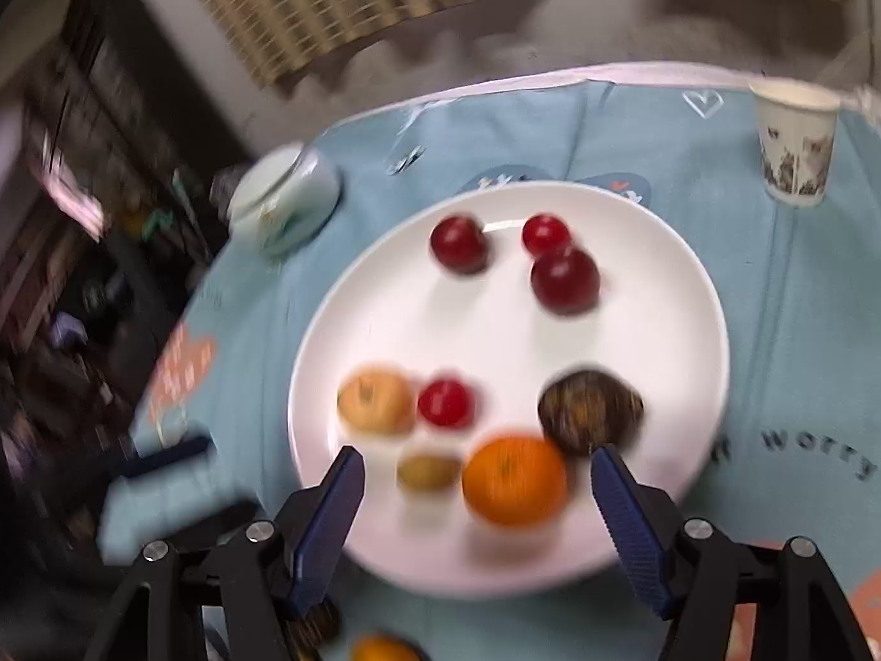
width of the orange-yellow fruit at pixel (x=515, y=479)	4.4 cm.
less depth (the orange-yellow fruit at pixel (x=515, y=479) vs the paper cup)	The orange-yellow fruit.
